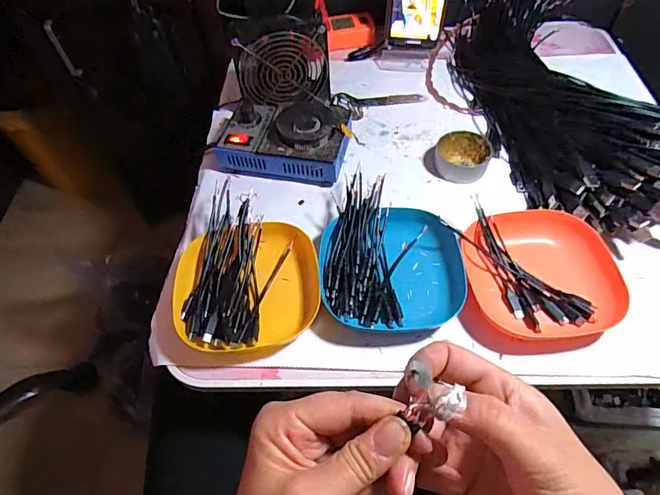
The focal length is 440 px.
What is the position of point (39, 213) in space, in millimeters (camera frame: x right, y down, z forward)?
(-847, -98, 1293)

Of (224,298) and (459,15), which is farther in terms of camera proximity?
(459,15)

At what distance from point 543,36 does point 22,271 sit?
1.39 m

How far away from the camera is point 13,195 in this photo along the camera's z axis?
1.30 m

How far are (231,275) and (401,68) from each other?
0.42m

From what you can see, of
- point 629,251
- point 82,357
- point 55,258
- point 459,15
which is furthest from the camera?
point 55,258

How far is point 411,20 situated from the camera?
631 mm

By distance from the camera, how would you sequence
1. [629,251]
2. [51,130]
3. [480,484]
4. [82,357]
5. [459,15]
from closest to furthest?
[480,484]
[629,251]
[459,15]
[82,357]
[51,130]

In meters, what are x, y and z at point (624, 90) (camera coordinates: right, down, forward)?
(0.397, -0.212, 0.599)

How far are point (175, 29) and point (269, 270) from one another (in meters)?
0.50

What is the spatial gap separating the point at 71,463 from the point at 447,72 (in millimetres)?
1106

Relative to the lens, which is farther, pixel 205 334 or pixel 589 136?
pixel 589 136

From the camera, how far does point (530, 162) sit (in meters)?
0.51

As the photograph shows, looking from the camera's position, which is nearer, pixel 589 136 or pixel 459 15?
pixel 589 136

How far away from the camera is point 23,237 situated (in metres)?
1.26

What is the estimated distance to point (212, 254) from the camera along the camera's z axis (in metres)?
0.46

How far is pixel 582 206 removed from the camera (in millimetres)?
455

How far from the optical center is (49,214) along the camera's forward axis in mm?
1306

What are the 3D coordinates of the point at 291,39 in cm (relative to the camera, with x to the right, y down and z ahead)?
(-4.8, -25.8, 55.0)

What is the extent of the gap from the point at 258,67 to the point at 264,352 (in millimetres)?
361

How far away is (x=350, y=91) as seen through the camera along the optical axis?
632 mm

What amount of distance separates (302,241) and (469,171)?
22.5cm

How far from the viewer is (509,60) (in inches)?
23.10
